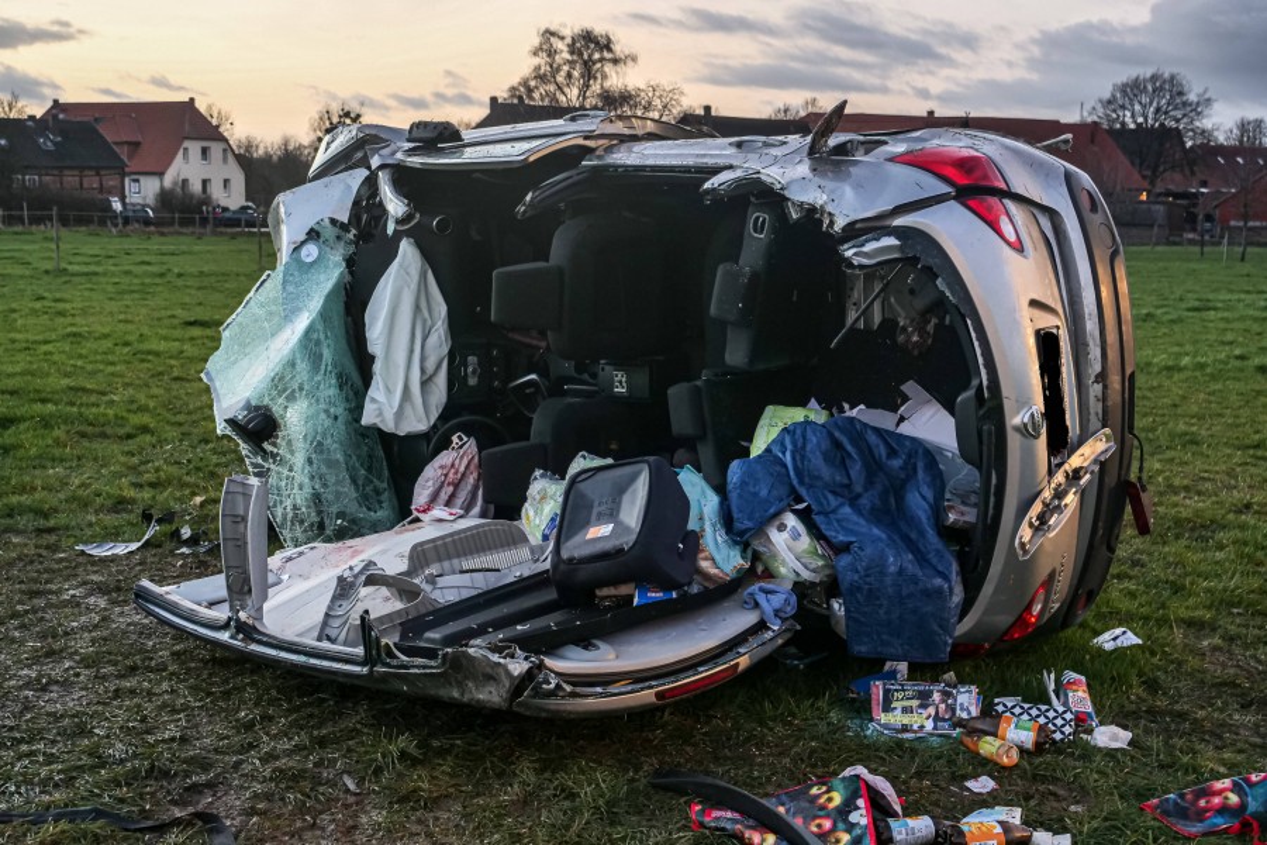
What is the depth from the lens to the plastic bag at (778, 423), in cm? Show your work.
Edges: (749, 453), (830, 414)
Physical size across the line of sight ≈ 32.1 cm
Apparent size = √((830 - 749)² + (453 - 414)²) = 90 px
Focal length ≈ 1270 px
Depth = focal length · physical size / apparent size = 1270 · 32.1 / 90 = 453.0 cm
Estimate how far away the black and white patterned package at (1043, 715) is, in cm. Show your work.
Edges: (993, 700), (1073, 736)
Physical size across the line of sight ≈ 25.7 cm
Apparent size = √((1073 - 993)² + (736 - 700)²) = 88 px
Depth = focal length · physical size / apparent size = 1270 · 25.7 / 88 = 370.9 cm
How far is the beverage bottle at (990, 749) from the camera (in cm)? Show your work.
Edges: (960, 734), (1018, 761)
Physical size across the line of sight ≈ 17.5 cm
Apparent size = √((1018 - 960)² + (761 - 734)²) = 64 px
Depth = focal length · physical size / apparent size = 1270 · 17.5 / 64 = 347.3 cm
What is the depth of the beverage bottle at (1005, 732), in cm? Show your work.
Edges: (958, 721), (1050, 741)
Physical size across the line of sight ≈ 26.4 cm
Apparent size = √((1050 - 958)² + (741 - 721)²) = 94 px
Depth = focal length · physical size / apparent size = 1270 · 26.4 / 94 = 356.7 cm
